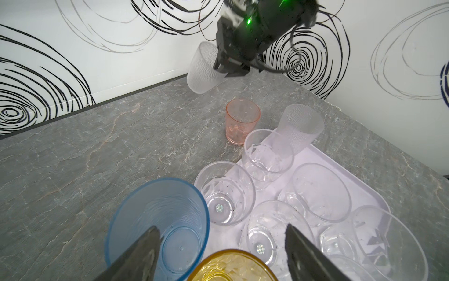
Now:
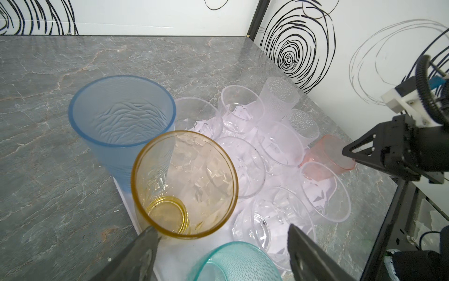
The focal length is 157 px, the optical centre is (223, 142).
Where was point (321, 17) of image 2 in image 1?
[327, 20]
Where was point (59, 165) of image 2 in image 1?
[101, 257]
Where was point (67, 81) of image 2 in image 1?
[94, 159]
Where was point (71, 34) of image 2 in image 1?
[90, 104]
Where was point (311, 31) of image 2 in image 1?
[319, 36]
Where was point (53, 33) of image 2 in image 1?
[74, 109]
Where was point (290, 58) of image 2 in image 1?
[299, 66]
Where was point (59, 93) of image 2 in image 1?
[89, 175]
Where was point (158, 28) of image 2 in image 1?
[164, 74]
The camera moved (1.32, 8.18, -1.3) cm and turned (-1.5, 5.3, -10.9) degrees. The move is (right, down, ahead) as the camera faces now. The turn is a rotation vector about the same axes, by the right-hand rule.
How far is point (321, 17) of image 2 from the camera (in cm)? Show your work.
Match in image 1: (327, 20)
Lens distortion: small, but non-square pixels can throw off triangulation
Depth ≈ 51.1 cm
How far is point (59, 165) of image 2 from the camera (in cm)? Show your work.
Match in image 1: (101, 257)
Lens distortion: small, but non-square pixels can throw off triangulation
Depth ≈ 22.6 cm
